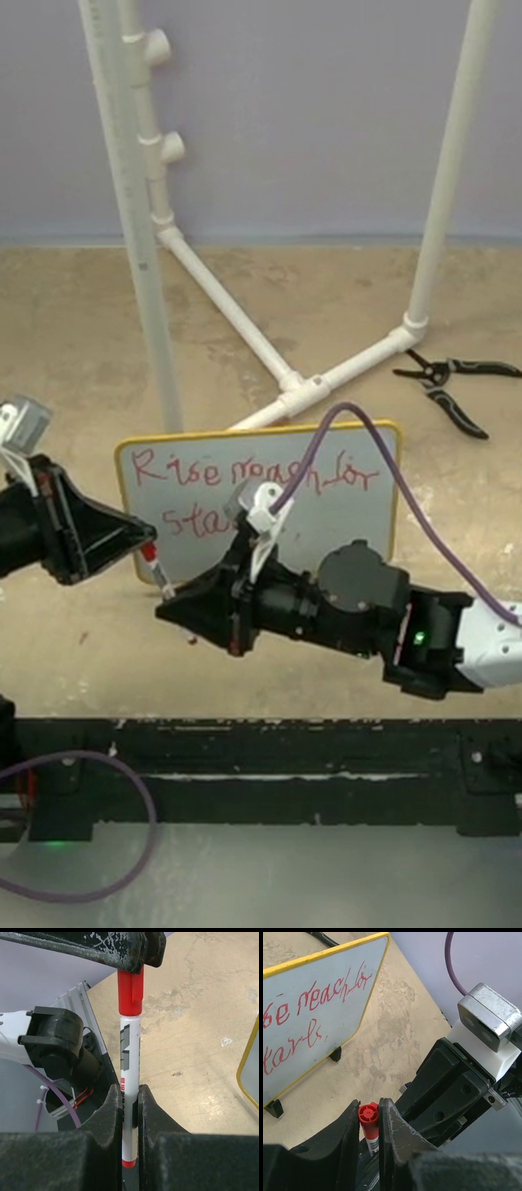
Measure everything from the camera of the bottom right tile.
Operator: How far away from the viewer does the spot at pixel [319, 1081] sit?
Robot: approx. 41.1 cm
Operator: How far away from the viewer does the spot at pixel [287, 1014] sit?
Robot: approx. 24.0 cm
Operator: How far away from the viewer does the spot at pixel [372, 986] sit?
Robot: approx. 39.4 cm
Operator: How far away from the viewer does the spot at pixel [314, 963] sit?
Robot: approx. 22.6 cm
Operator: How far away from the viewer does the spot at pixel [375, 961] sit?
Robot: approx. 34.3 cm
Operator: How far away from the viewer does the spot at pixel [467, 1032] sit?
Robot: approx. 20.4 cm
